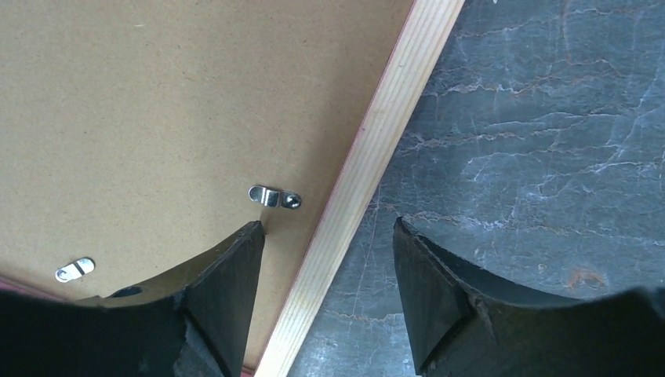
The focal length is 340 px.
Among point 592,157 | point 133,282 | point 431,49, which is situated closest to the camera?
point 431,49

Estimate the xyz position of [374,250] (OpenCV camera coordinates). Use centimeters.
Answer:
(2.1, 3.0, 16.6)

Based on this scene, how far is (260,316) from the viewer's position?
0.568 feet

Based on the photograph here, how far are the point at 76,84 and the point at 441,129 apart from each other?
15.8cm

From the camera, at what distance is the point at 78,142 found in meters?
0.15

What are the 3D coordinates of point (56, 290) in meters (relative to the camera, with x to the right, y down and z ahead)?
(-0.141, 0.052, 0.173)

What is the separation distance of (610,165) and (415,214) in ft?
0.28

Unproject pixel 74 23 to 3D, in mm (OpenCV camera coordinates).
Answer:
(-105, -68, 138)

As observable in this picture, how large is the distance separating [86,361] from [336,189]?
0.11 meters

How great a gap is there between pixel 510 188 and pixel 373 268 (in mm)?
74

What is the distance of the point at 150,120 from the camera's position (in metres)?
0.15

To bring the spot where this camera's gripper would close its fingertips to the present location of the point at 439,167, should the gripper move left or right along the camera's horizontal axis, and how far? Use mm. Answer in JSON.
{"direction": "right", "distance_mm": 50}

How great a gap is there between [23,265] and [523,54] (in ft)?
0.83

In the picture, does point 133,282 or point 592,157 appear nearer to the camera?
point 592,157

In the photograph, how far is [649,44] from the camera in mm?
132

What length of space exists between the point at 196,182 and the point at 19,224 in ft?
0.31

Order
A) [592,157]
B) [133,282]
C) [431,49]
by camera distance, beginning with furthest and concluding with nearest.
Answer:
[133,282]
[592,157]
[431,49]

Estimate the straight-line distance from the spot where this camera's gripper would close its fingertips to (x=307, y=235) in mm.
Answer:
12

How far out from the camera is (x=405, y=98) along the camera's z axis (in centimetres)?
12.7

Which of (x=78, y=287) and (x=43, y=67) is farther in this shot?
(x=78, y=287)

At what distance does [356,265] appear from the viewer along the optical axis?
0.17 meters

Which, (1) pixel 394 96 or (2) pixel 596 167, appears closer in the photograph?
(1) pixel 394 96

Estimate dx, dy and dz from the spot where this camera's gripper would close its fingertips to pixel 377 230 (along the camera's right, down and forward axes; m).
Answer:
(0.024, 0.003, 0.013)

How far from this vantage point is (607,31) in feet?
0.43

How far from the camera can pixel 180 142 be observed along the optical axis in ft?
0.49

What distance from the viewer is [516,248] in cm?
16.1

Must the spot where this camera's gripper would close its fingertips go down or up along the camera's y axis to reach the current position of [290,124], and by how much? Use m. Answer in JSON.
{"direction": "up", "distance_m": 0.044}
